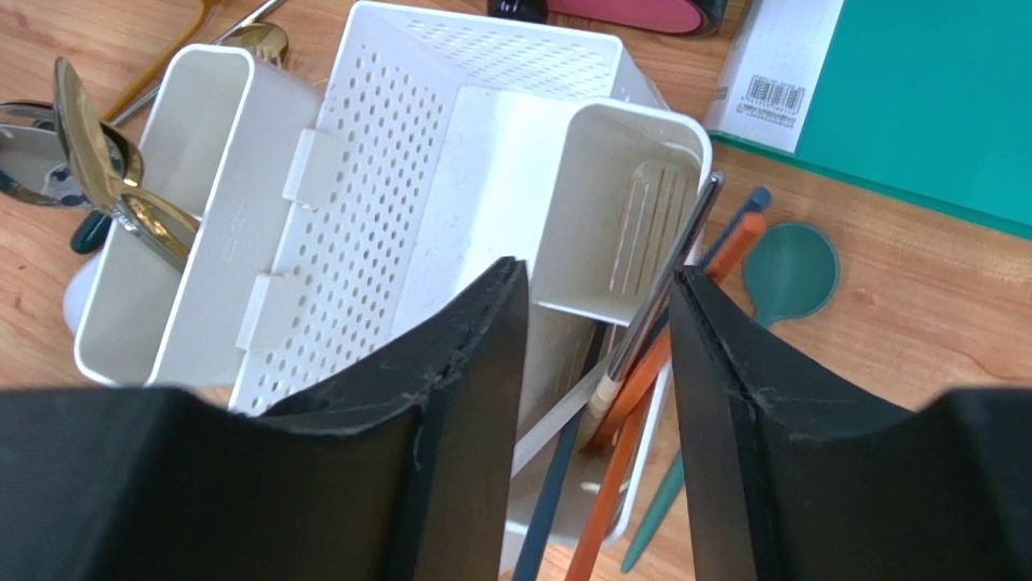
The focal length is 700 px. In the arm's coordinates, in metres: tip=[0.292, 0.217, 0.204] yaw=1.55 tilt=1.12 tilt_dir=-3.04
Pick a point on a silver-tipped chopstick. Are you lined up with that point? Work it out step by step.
Silver-tipped chopstick: at (685, 237)
Going straight down, the gripper lands at: (703, 316)
Error right in the picture ≈ 0.011 m (as if seen from straight overhead; perspective puts the point's pixel left of the landing spot)
Error up in the picture ≈ 0.016 m
Picture right, in the arm's axes = (cos(yaw), sin(yaw)) = (cos(1.55), sin(1.55)) = (0.021, 1.000)
Picture up, in the arm's axes = (-sin(yaw), cos(yaw)) = (-1.000, 0.021)
Move = error right × picture right + error up × picture up = 0.011 × (0.021, 1.000) + 0.016 × (-1.000, 0.021) = (-0.016, 0.011) m
Goal = tip + move = (0.292, 0.217) + (-0.016, 0.011) = (0.276, 0.228) m
Length of the move = √((-0.016)² + 0.011²) = 0.019 m
Lined up (within 0.02 m)? 0.019 < 0.02, so yes
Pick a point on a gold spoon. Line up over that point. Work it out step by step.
Gold spoon: at (84, 132)
Going straight down, the gripper lands at: (703, 316)
Error right in the picture ≈ -0.147 m
Error up in the picture ≈ 0.043 m
Picture right, in the arm's axes = (cos(yaw), sin(yaw)) = (cos(1.55), sin(1.55)) = (0.021, 1.000)
Picture up, in the arm's axes = (-sin(yaw), cos(yaw)) = (-1.000, 0.021)
Move = error right × picture right + error up × picture up = -0.147 × (0.021, 1.000) + 0.043 × (-1.000, 0.021) = (-0.046, -0.146) m
Goal = tip + move = (0.292, 0.217) + (-0.046, -0.146) = (0.246, 0.071) m
Length of the move = √((-0.046)² + (-0.146)²) = 0.153 m
Lined up already (within 0.02 m)? 0.153 ≥ 0.02, so no
